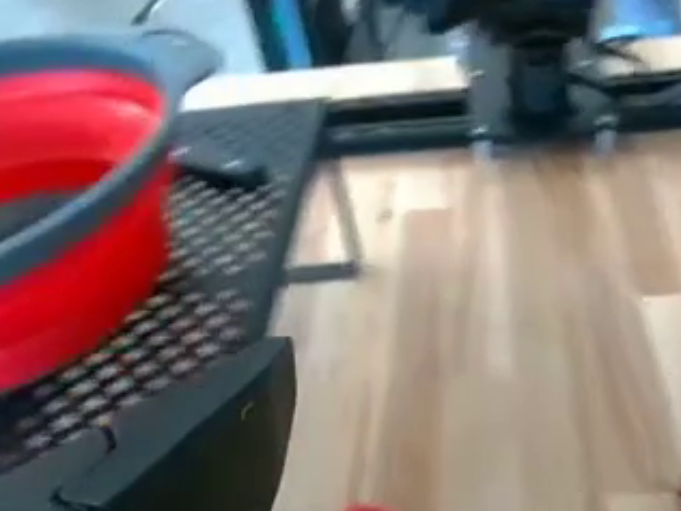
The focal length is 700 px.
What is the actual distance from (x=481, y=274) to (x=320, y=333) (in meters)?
0.13

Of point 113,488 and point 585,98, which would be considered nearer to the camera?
point 113,488

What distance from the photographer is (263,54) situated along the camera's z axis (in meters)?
2.18

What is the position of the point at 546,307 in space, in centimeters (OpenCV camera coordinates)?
(14.6, 3.7, 47.9)

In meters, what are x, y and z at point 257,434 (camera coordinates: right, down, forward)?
(-0.010, 0.023, 0.092)

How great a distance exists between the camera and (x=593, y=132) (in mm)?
620

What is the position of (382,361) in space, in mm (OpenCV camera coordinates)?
(30, 71, 471)

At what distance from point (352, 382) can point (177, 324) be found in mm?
173

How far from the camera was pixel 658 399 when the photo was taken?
15.68 inches

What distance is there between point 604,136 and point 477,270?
20.4cm

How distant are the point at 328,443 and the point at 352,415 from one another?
24 millimetres

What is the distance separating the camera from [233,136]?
43.4 centimetres

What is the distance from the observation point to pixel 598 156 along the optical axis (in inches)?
24.27

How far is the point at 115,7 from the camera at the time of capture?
135.19 inches

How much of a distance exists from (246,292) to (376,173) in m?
0.36

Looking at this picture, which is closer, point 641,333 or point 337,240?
point 641,333

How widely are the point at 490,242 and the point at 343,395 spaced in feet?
0.59

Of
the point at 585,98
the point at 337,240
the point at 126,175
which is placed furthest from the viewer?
the point at 585,98

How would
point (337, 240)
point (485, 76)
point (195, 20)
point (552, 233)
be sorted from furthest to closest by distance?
point (195, 20) > point (485, 76) > point (337, 240) > point (552, 233)

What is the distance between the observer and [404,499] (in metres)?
0.39

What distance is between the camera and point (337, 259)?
1.870 feet

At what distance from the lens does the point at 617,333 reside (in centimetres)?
44.6

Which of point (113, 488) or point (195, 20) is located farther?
point (195, 20)
